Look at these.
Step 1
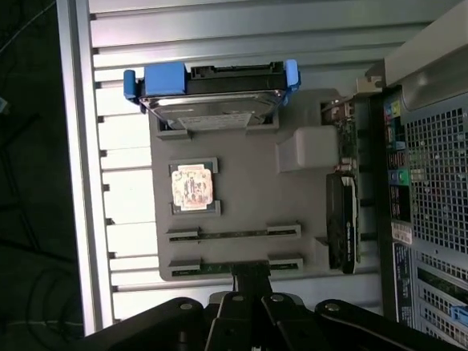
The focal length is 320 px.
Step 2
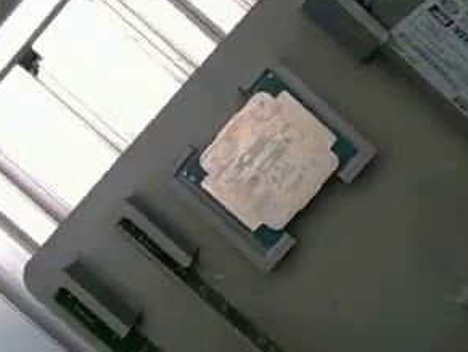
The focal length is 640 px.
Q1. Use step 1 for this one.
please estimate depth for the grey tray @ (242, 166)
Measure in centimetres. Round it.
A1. 35 centimeters.

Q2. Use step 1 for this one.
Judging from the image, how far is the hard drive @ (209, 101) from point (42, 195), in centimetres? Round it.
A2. 116 centimeters.

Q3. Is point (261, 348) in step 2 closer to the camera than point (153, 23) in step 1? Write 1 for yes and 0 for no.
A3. 1

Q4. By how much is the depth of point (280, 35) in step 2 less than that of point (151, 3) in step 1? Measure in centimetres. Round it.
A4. 10 centimeters.

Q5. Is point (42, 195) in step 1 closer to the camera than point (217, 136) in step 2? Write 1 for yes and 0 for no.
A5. 0

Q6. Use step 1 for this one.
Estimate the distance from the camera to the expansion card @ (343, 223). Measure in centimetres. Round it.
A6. 29 centimeters.

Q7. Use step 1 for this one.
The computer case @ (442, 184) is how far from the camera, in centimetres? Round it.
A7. 27 centimeters.

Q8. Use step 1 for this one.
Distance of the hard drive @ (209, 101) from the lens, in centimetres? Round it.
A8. 21 centimeters.

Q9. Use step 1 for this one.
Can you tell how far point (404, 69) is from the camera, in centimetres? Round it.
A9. 28 centimeters.

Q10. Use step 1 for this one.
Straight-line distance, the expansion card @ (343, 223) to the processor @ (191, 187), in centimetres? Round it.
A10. 16 centimeters.

